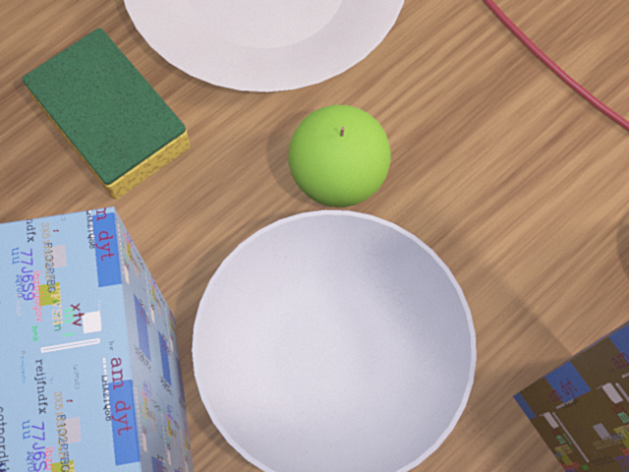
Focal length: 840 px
1. Quick one: the surface at (268, 448) nearer the lens than the surface at (77, 196)? Write 1 for yes and 0 for no.
1
2. Quick one: the surface at (567, 455) or the surface at (504, 159), which is farther out from the camera?
surface at (504, 159)
3. If I drew a straight line from the bowl at pixel (334, 346) to the sponge at pixel (107, 112), how long would it be (inches)? Leave out the unit.
8.8
4. How much distance separates the camera from the bowl at pixel (334, 346) (inches)? Leave out the unit.
21.9
5. In this picture, how far from the camera is the sponge at pixel (107, 112) (inches)? Leave out the unit.
22.8
6. From where the camera is, is the surface at (438, 380) the more distant one compared to the surface at (288, 21)? Write 1 for yes and 0 for no.
0
7. Depth reading at the surface at (336, 268) (inches)? Leave out the unit.
22.3
